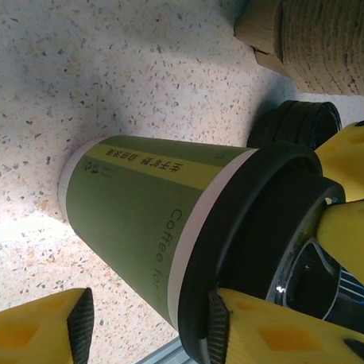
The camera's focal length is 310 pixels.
<question>The gripper tips — how far from the matt green paper cup @ 128,207 (cm)? Answer in a sentence.</question>
<answer>Measured at the fingertips, my distance to the matt green paper cup @ 128,207 is 4.0 cm.</answer>
<question>Quick one: fingertip distance to the glossy black plastic lid @ 239,230 (cm)? Answer in a sentence.</question>
<answer>Distance from the claw tips to the glossy black plastic lid @ 239,230 is estimated at 3.5 cm.</answer>
